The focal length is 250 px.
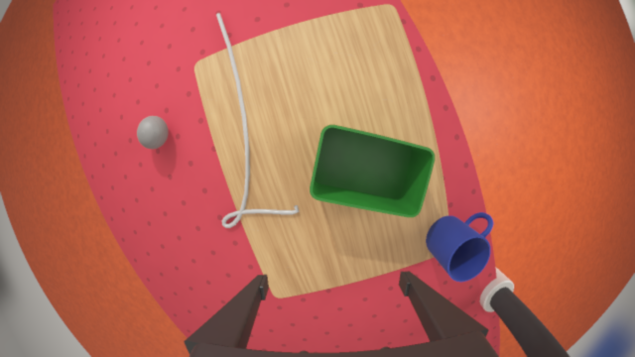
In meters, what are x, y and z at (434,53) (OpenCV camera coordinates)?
(0.660, -0.711, 1.187)

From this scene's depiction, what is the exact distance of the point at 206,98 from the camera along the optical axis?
14.47 inches

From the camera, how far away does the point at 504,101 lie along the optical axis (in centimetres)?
122.3

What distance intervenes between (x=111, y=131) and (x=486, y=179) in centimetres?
176.1

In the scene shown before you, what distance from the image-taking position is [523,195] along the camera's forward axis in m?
1.34

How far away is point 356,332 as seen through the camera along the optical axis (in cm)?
45.8

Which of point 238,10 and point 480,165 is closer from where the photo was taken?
point 238,10

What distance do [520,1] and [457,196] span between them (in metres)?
1.92

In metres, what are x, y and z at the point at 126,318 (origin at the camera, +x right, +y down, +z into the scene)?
(-1.851, 1.361, 1.649)

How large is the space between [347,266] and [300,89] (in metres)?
0.31

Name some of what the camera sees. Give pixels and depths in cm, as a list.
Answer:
- bin [371, 172]: 38.4 cm
- mug [467, 254]: 37.2 cm
- ball [152, 132]: 33.1 cm

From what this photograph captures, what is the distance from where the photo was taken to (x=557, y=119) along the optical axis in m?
1.22

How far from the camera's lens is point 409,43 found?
34.6 cm

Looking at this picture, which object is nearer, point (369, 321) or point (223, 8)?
point (223, 8)

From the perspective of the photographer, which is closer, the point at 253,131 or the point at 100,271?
the point at 253,131

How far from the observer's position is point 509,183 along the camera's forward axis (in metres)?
1.33

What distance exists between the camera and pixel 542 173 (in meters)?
1.30

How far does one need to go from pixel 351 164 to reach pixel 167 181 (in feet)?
1.08
